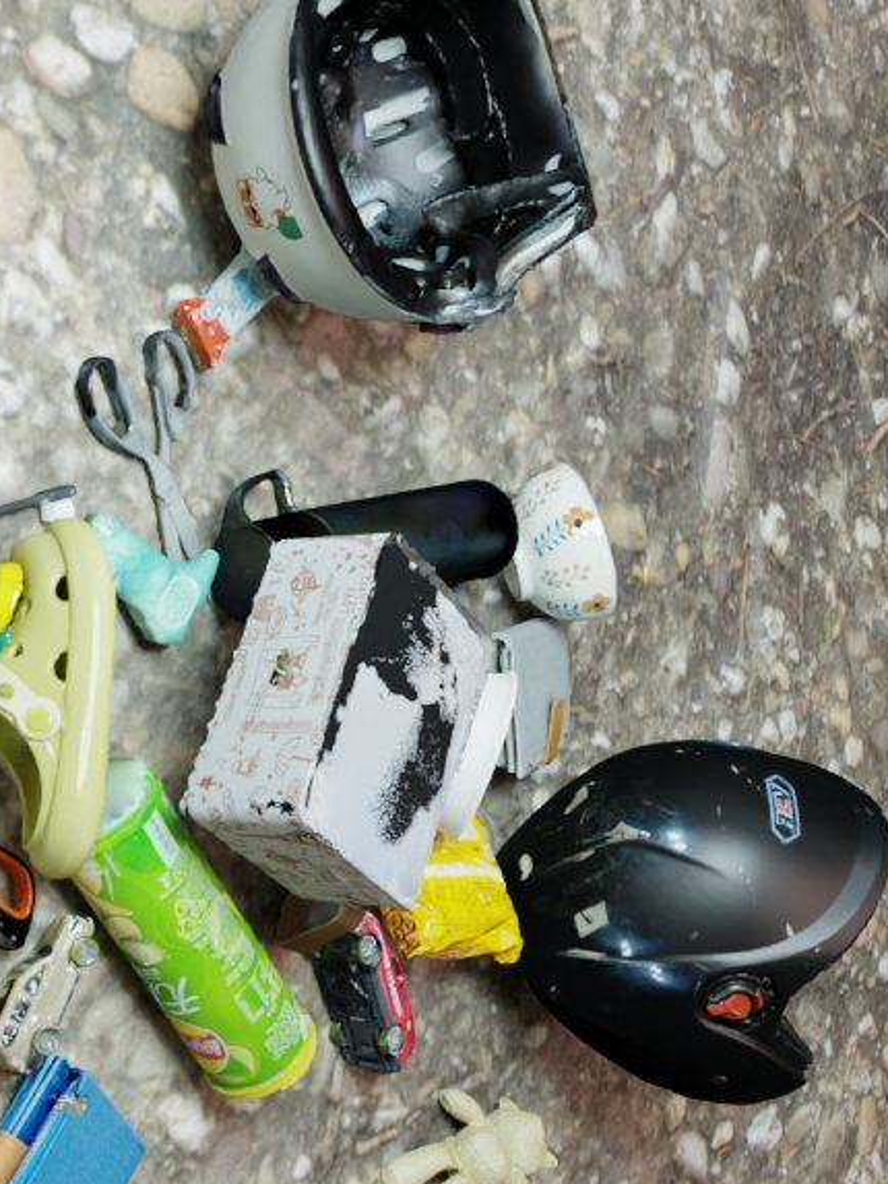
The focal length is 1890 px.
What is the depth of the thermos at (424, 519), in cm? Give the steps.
Edges: (216, 550), (514, 506)
Actual size across the line of sight ≈ 18.9 cm
Size in pixels = √((514 − 216)² + (550 − 506)²) = 301 px
Depth = focal length × actual size ÷ size in pixels = 1890 × 18.9 ÷ 301 = 118.7 cm
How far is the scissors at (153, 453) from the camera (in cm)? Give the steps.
Edges: (144, 340), (199, 600)
Actual size across the line of sight ≈ 15.2 cm
Size in pixels = √((199 − 144)² + (600 − 340)²) = 266 px
Depth = focal length × actual size ÷ size in pixels = 1890 × 15.2 ÷ 266 = 108.0 cm
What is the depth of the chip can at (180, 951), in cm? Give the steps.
Edges: (109, 764), (304, 1074)
Actual size across the line of sight ≈ 20.6 cm
Size in pixels = √((304 − 109)² + (1074 − 764)²) = 366 px
Depth = focal length × actual size ÷ size in pixels = 1890 × 20.6 ÷ 366 = 106.4 cm
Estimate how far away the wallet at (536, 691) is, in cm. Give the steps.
Edges: (530, 618), (539, 770)
Actual size across the line of sight ≈ 10.8 cm
Size in pixels = √((539 − 530)² + (770 − 618)²) = 152 px
Depth = focal length × actual size ÷ size in pixels = 1890 × 10.8 ÷ 152 = 134.3 cm
